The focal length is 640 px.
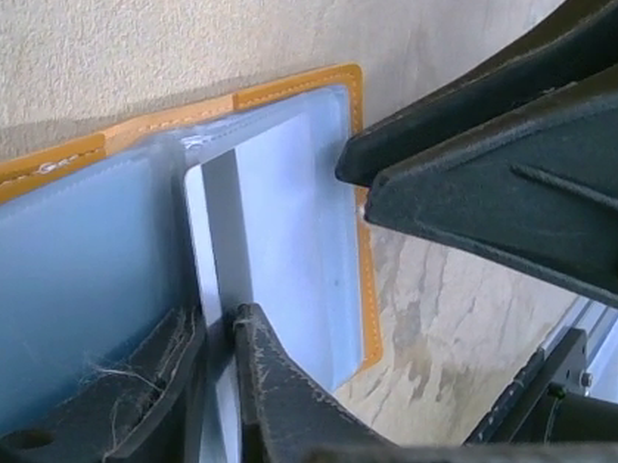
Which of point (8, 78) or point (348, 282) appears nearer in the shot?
point (8, 78)

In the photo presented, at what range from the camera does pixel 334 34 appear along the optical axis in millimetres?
198

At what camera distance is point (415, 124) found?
174 millimetres

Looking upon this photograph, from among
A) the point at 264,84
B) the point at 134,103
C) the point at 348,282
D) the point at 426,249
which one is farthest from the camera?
the point at 426,249

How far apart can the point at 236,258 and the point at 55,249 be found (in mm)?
50

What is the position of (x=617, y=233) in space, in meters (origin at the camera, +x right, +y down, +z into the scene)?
(0.077, 0.000, 0.166)

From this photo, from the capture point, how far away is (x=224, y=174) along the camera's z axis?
14.3 cm

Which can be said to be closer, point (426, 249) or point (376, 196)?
point (376, 196)

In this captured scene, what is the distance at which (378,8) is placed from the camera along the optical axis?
21.8cm

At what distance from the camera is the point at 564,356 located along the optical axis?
440 millimetres

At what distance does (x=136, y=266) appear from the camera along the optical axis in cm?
12.6

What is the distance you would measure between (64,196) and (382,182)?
0.073 m

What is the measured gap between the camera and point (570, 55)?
0.175 m

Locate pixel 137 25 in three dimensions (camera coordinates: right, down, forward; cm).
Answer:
(-3.8, -4.5, 13.5)

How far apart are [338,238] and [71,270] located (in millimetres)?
95

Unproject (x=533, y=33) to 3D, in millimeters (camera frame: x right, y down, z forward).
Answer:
(62, -56, 181)

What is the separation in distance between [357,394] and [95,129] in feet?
0.482

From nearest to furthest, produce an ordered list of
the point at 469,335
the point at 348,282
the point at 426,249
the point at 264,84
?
the point at 264,84 → the point at 348,282 → the point at 426,249 → the point at 469,335

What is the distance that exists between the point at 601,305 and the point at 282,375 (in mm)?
519

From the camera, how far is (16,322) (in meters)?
0.104

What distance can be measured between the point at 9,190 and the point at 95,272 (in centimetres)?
2.2

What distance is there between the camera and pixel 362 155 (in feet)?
0.576

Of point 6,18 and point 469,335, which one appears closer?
point 6,18
